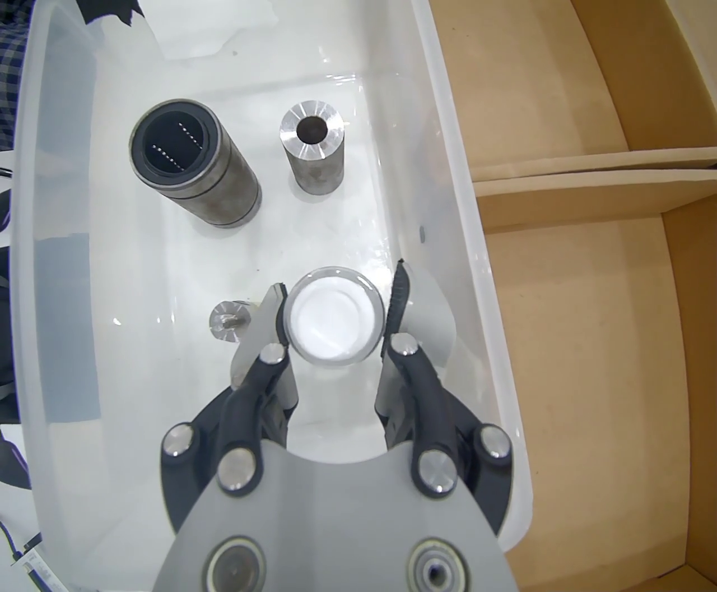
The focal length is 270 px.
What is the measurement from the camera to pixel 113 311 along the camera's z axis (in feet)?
0.640

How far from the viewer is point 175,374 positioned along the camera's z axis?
0.634ft

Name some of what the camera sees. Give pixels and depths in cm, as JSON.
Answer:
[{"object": "steel bushing", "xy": [312, 149], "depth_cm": 15.3}, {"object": "larger dark bearing", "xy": [196, 164], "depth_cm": 13.3}, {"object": "small stud", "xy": [226, 320], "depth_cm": 14.6}]

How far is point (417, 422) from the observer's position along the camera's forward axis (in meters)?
0.068

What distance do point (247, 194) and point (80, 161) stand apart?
150 millimetres

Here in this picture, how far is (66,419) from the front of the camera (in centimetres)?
19.0

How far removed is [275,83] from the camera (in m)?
0.206

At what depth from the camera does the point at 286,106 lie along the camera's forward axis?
20.8 cm

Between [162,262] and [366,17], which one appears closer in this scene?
[366,17]

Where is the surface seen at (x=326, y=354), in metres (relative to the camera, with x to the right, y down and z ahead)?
(-0.008, 0.025, 0.097)

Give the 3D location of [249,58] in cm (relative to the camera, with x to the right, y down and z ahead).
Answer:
(-7.1, -16.2, 18.2)

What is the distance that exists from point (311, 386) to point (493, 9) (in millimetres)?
357

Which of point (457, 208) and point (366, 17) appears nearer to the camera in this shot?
point (457, 208)

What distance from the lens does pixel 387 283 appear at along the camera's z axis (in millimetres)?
200

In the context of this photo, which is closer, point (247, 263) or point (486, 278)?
point (486, 278)

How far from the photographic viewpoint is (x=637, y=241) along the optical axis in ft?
0.649

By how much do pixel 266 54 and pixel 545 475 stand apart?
369 mm

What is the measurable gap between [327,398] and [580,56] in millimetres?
364
